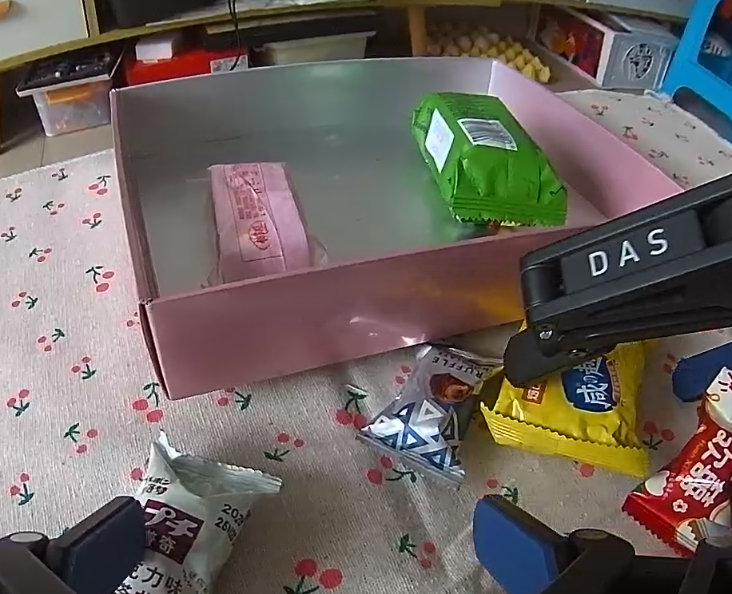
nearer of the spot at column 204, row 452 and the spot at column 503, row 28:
The spot at column 204, row 452
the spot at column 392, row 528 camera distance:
178 mm
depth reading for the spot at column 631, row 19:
1241 mm
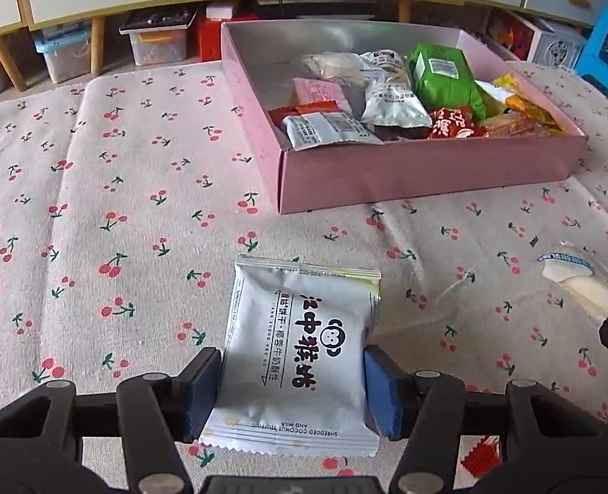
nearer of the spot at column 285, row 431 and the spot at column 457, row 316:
The spot at column 285, row 431
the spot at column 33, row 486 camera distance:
50 mm
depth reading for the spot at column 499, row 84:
343 mm
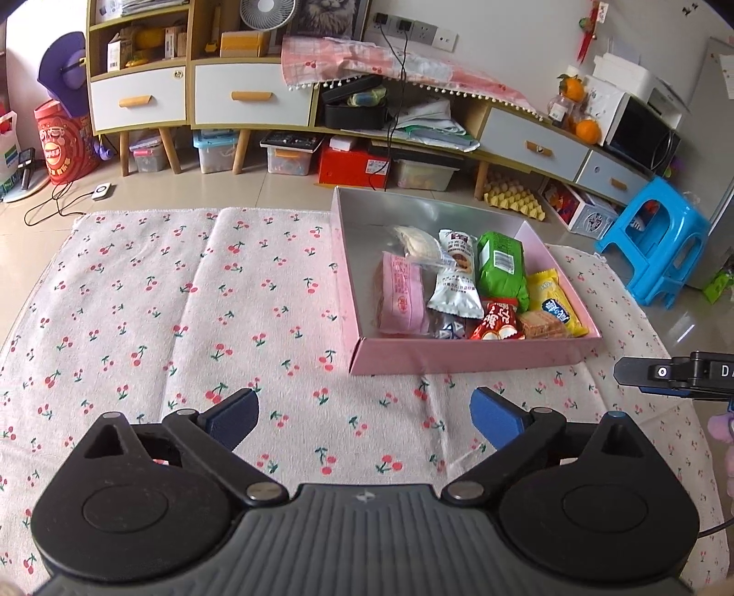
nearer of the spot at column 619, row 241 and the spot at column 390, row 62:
The spot at column 390, row 62
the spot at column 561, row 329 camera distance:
263 mm
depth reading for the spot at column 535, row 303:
319 mm
